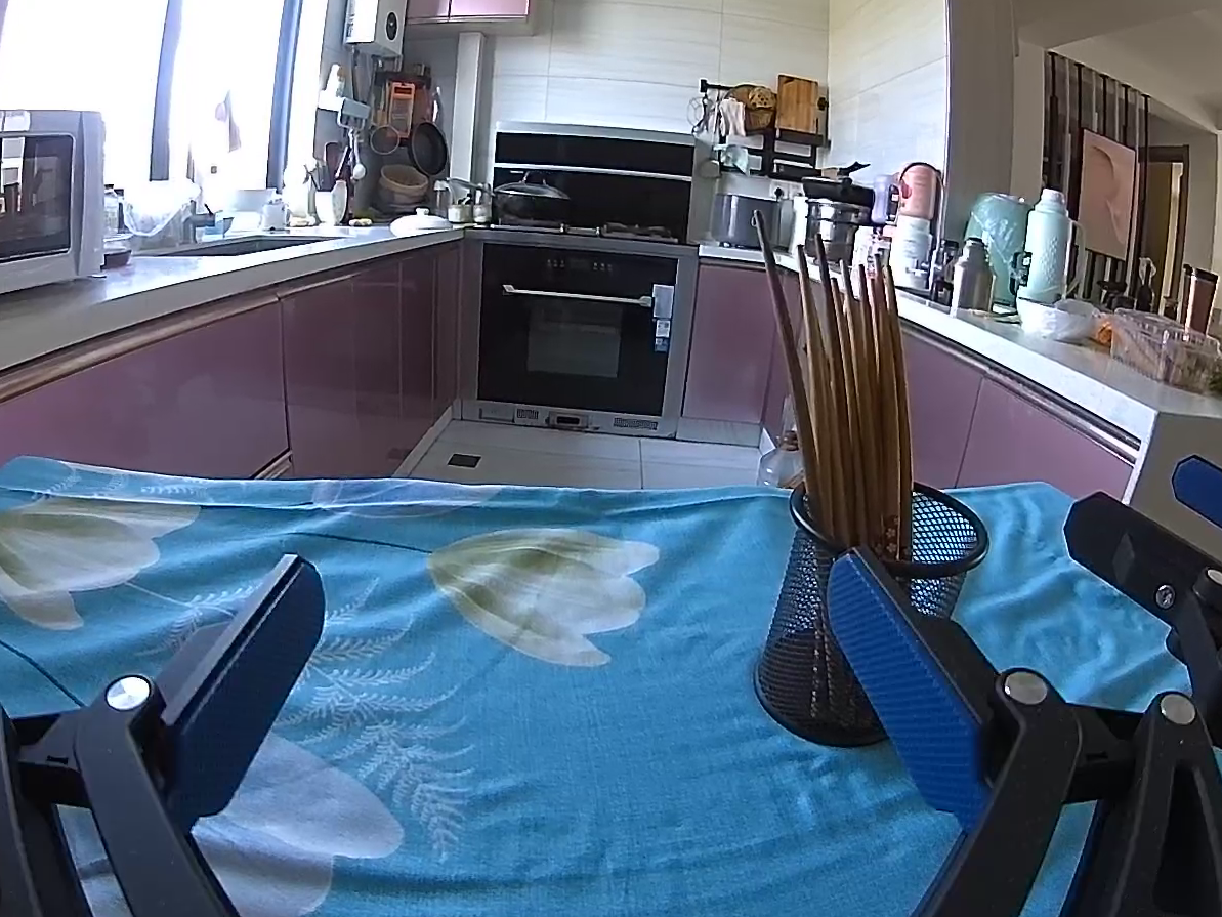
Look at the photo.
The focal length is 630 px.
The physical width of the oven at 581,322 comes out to 0.84 m.
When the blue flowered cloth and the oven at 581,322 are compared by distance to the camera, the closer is the blue flowered cloth.
